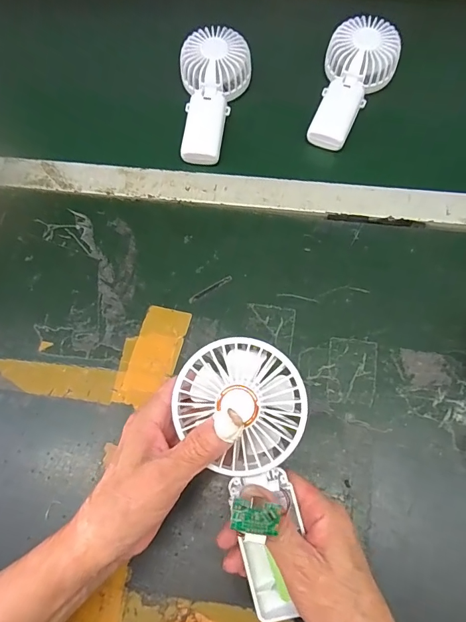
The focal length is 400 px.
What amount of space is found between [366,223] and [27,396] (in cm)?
38.6

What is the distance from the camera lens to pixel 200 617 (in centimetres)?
30.9

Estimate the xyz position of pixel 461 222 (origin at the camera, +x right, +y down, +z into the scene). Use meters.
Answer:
(0.246, -0.096, 0.434)

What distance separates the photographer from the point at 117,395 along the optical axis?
378 millimetres

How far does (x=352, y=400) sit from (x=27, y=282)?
0.348 meters

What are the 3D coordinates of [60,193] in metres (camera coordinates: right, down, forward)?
(-0.197, -0.134, 0.458)

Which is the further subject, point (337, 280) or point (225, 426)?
point (337, 280)

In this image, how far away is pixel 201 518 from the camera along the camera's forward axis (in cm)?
34.0

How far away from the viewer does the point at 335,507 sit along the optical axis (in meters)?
0.267

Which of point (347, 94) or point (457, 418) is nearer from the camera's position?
point (457, 418)

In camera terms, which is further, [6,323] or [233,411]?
[6,323]

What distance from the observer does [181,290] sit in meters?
0.417

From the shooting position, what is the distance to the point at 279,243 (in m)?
0.436

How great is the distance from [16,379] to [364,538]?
34.2cm

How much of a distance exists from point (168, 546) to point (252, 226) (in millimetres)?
317

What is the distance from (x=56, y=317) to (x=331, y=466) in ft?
0.985

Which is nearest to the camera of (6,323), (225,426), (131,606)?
(225,426)

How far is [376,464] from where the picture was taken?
0.350 metres

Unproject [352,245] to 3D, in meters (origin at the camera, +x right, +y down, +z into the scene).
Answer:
(0.130, -0.071, 0.437)

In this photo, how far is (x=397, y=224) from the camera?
0.439 m

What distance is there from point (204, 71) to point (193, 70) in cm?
1.5

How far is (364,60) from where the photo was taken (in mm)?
484

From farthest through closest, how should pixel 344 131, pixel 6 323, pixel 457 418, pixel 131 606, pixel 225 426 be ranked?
pixel 344 131, pixel 6 323, pixel 457 418, pixel 131 606, pixel 225 426
